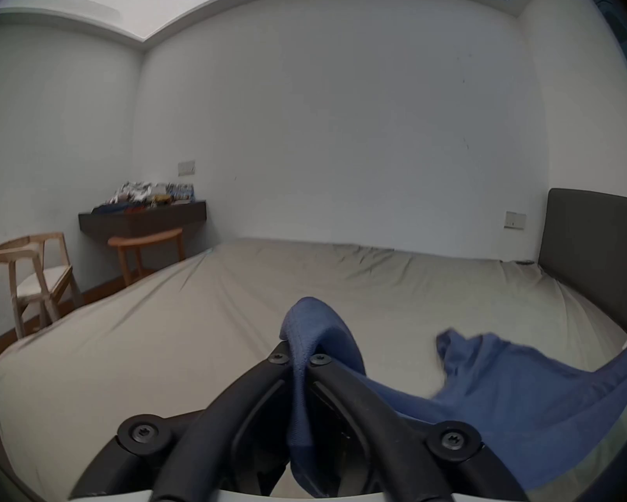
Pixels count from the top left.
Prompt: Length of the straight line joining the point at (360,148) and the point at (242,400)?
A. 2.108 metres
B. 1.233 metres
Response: B

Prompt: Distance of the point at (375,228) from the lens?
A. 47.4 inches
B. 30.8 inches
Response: A

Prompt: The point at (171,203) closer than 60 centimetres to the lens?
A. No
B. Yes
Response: A

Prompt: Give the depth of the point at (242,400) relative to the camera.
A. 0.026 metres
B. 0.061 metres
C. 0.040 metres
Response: B

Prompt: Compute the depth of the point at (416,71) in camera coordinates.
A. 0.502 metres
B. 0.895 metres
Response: B

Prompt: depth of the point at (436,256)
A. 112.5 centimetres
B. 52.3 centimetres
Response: A

